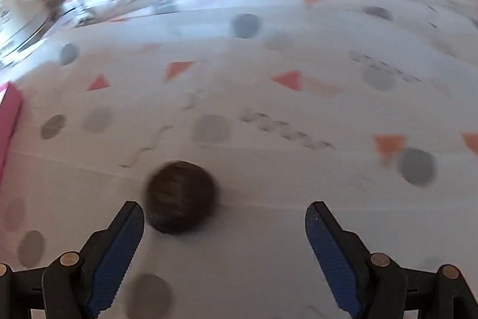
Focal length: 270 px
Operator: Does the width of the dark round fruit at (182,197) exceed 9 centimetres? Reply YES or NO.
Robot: NO.
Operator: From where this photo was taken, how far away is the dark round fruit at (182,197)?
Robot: 14.0 centimetres.
